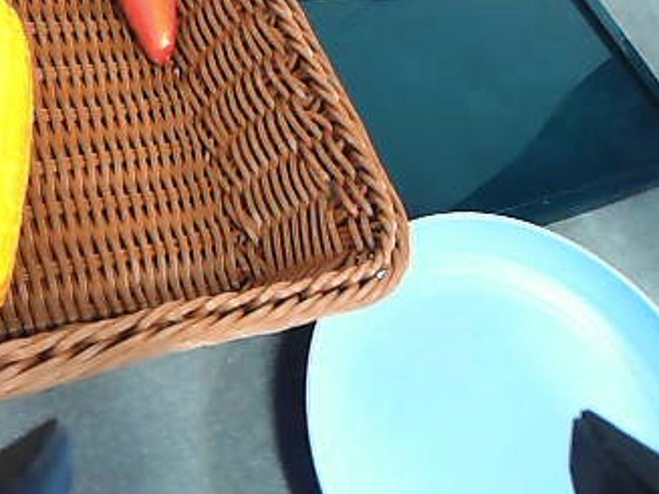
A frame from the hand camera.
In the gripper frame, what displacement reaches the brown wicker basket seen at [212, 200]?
4.7 centimeters to the left, then 5.3 centimeters down, then 25.2 centimeters forward

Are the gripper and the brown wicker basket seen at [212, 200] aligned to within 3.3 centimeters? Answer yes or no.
No

